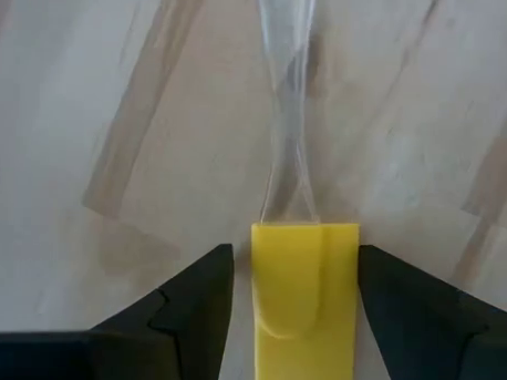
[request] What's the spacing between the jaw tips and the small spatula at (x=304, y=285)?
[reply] 0.6 inches.
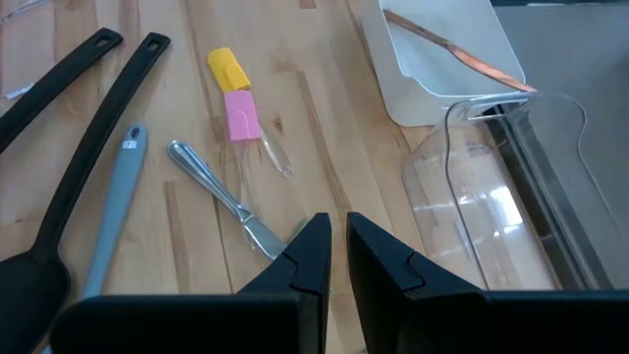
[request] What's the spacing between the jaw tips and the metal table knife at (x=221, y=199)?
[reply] 8.9 inches.
